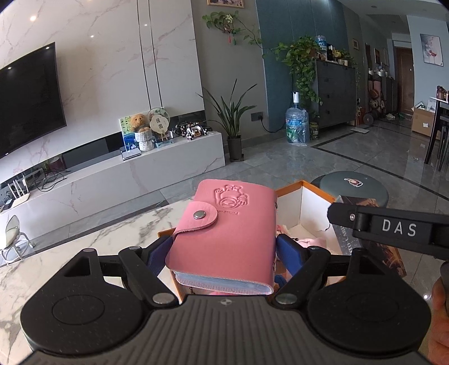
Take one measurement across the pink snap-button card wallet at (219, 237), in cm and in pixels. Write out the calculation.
True size: about 7.0 cm
Endpoints: (174, 235), (275, 240)
Size in pixels = sqrt((275 - 174)^2 + (240 - 235)^2) = 101 px
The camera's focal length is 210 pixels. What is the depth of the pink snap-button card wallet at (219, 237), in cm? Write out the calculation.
Distance from the camera = focal length * true size / size in pixels = 210 * 7.0 / 101 = 14.6 cm
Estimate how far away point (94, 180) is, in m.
1.305
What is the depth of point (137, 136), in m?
1.494
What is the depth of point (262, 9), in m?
1.689
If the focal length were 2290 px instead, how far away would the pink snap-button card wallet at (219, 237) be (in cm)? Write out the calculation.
Distance from the camera = focal length * true size / size in pixels = 2290 * 7.0 / 101 = 158.7 cm
